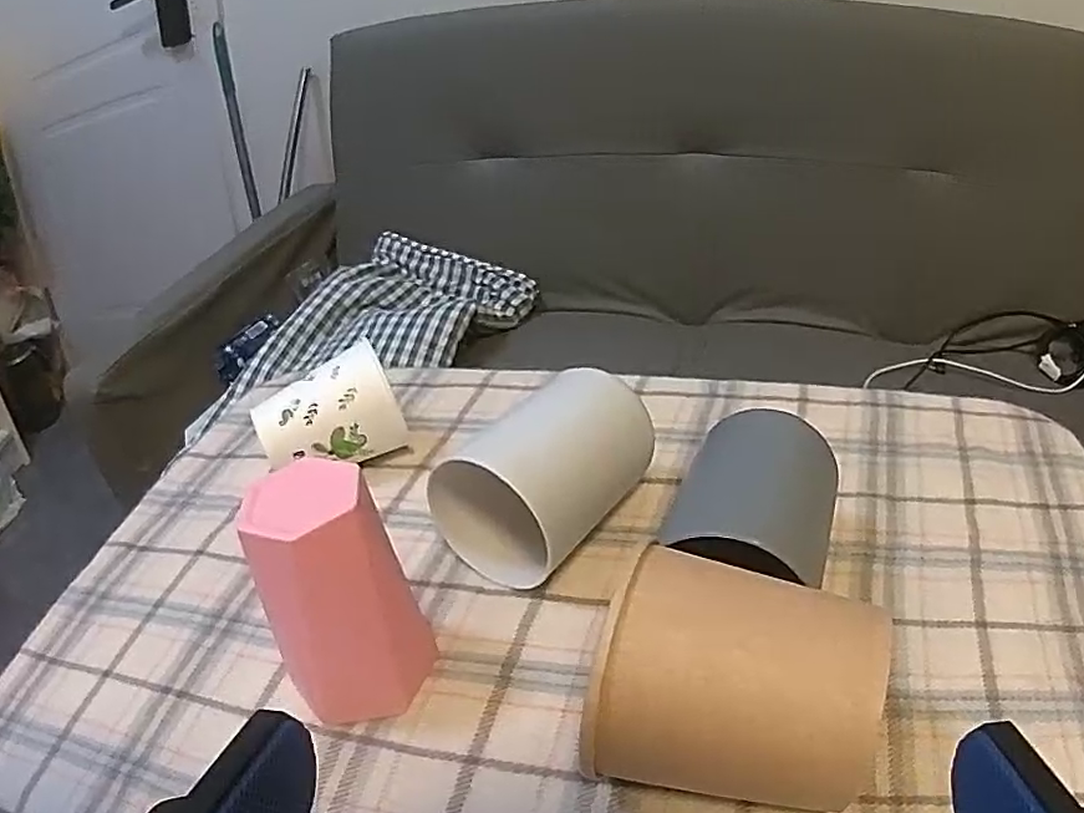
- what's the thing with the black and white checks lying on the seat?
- a piece of checked cloth
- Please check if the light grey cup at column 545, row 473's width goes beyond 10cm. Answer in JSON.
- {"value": false}
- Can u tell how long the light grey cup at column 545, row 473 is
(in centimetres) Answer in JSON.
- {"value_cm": 11.6}
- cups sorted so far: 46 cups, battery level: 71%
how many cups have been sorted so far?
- 46 cups have been sorted so far.
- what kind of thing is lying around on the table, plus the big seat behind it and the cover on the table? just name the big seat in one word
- sofa
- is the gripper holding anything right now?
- no, nothing
